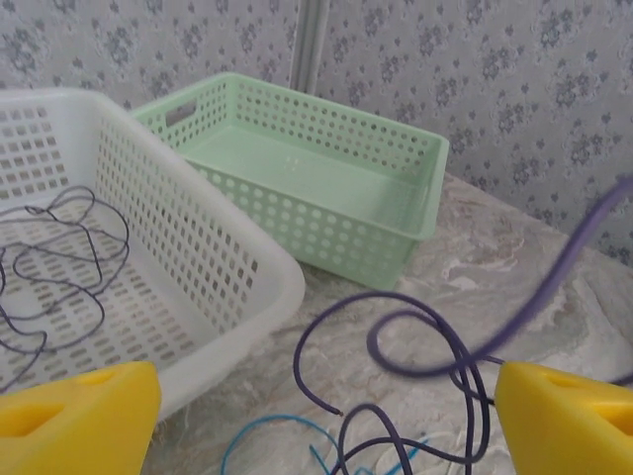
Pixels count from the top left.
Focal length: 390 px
- what is distance of the surface at (x=99, y=204) to the camera
Give it in cm.
- Close to 39.4 cm.
- Along the viewing direction, how far away is the surface at (x=558, y=380) (cm)?
- The depth is 7.9 cm.
- camera to the surface at (x=308, y=433) distance pls
Give it in cm.
- That's 26.8 cm.
- Need depth of the surface at (x=430, y=350) from the camera. Give it in cm.
- 34.3 cm or so.
- Distance of the surface at (x=558, y=380) relative to the surface at (x=391, y=174) (cm)?
- They're about 50.5 cm apart.
- nearer the camera? the surface at (x=79, y=302) or the surface at (x=338, y=50)
- The surface at (x=79, y=302).
- How far away does the surface at (x=391, y=174) sit from the point where this was shot (cm)?
- I'd estimate 56.6 cm.
